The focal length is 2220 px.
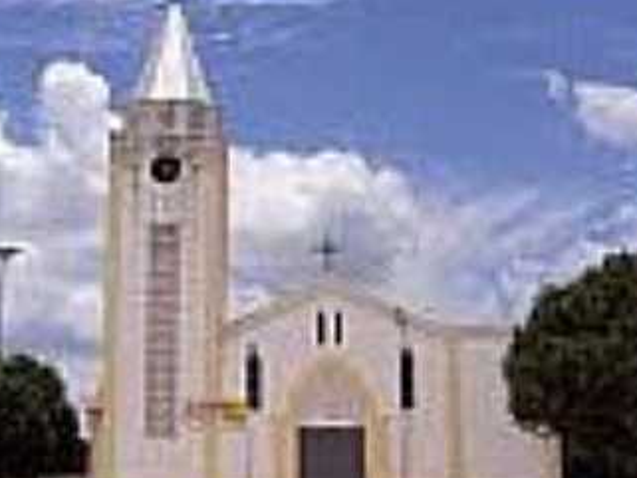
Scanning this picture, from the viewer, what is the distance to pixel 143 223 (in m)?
24.2

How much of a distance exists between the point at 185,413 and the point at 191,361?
0.56 metres

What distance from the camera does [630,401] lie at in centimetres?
1826

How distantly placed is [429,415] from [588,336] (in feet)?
19.1

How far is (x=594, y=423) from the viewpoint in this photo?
61.7 feet

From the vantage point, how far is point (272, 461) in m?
24.2

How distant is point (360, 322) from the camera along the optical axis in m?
24.3

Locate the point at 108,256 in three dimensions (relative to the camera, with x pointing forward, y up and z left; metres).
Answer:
(24.09, -0.19, 2.27)

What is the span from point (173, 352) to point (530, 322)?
5.32m

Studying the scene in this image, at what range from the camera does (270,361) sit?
2430cm

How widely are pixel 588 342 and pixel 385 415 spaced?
587cm

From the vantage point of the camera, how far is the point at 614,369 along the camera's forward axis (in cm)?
1839

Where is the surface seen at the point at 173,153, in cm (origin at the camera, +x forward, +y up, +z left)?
(2399, 92, 156)

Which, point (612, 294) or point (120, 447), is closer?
point (612, 294)

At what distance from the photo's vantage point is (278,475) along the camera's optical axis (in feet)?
79.4

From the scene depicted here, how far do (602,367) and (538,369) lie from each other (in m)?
1.06

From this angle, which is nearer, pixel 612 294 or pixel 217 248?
pixel 612 294

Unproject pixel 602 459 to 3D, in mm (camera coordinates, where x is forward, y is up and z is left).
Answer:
(19037, -1893, -2438)

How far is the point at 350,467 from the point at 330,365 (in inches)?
44.4

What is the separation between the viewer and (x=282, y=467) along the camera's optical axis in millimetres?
24180

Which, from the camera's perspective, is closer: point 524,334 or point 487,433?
point 524,334
